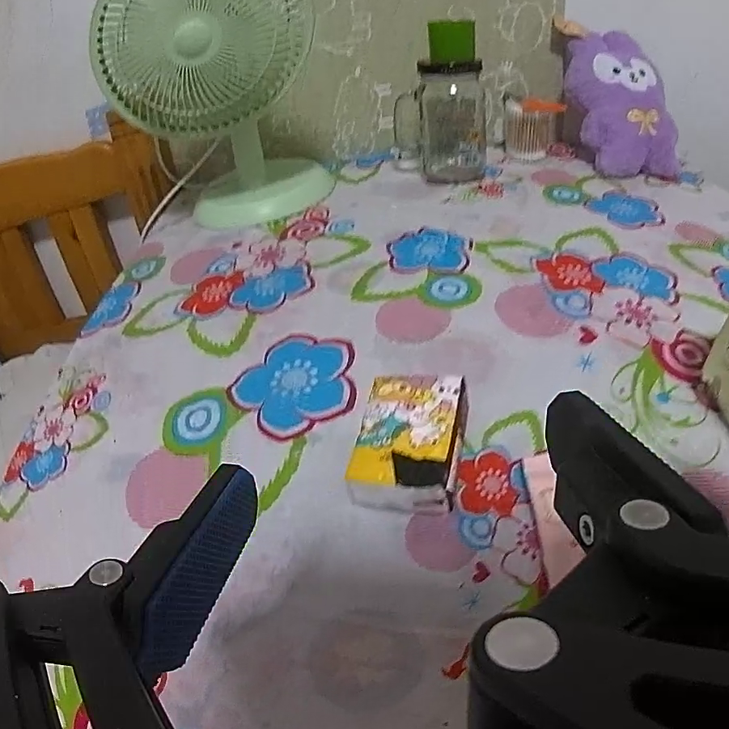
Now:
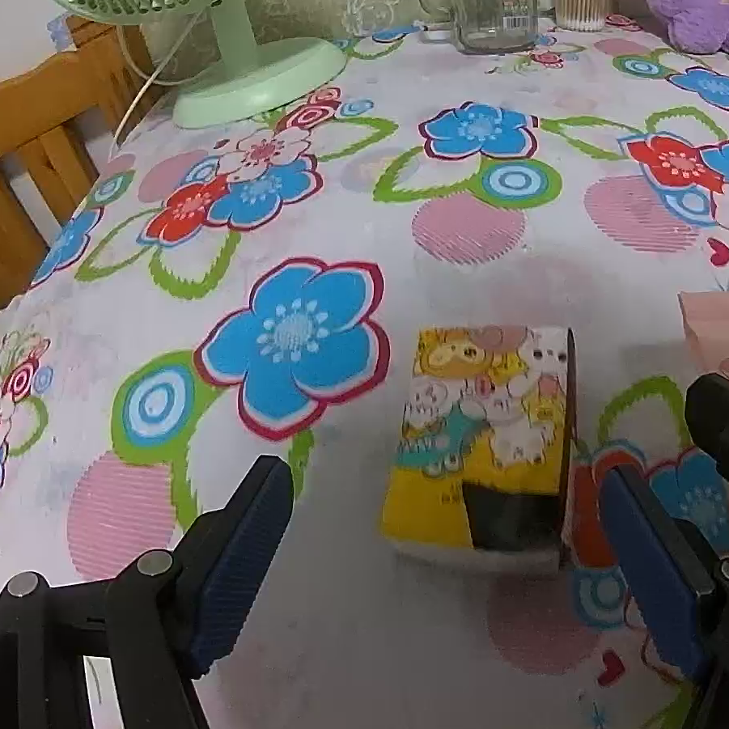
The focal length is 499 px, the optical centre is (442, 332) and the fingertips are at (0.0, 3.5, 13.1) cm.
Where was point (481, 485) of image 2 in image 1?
[401, 454]
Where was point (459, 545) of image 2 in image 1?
[388, 483]
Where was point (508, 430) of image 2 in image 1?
[420, 428]
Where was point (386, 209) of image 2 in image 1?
[358, 306]
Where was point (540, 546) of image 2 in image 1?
[433, 485]
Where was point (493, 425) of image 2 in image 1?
[412, 426]
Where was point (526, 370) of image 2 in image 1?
[434, 398]
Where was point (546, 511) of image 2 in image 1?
[437, 469]
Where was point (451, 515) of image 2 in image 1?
[384, 467]
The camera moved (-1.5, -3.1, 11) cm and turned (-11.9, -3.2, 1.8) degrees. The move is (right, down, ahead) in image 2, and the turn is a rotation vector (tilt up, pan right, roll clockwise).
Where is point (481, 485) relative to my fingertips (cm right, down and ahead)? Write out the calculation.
Same point in image 1: (401, 454)
Lens distortion: small
Corrected for the turn = (401, 454) rotated by (11.9, 3.2, -1.8) degrees = (432, 349)
Parallax in y = 349 - 485 = -136 px
Pixels from centre = 349 - 332 = 17 px
Depth = (focal length * move down - pixels from centre * move ahead) / parallax = (499 * (-3.1) - 17 * 11) / (-136) = (-1546.9 - 187) / (-136) = -1733.9 / (-136) = 12.7 cm
Right of the camera ~ 1.0 cm
Down from the camera ~ 4.1 cm
Offset = (right, down, depth) - fingertips = (1.0, 4.1, 12.7) - (0.0, 3.5, 13.1) = (1.0, 0.6, -0.4) cm
Between the fingers? yes
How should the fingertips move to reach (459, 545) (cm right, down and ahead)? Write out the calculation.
Same point in image 1: (388, 483)
Lens distortion: small
Corrected for the turn = (388, 483) rotated by (11.9, 3.2, -1.8) degrees = (421, 376)
Parallax in y = 376 - 545 = -169 px
Pixels from centre = 376 - 332 = 44 px
Depth = (focal length * move down - pixels from centre * move ahead) / parallax = (499 * (-3.1) - 44 * 11) / (-169) = (-1546.9 - 484) / (-169) = -2030.9 / (-169) = 12.0 cm
Right of the camera ~ 0.5 cm
Down from the camera ~ 5.5 cm
Offset = (right, down, depth) - fingertips = (0.5, 5.5, 12.0) - (0.0, 3.5, 13.1) = (0.5, 2.0, -1.1) cm
Between the fingers? maybe
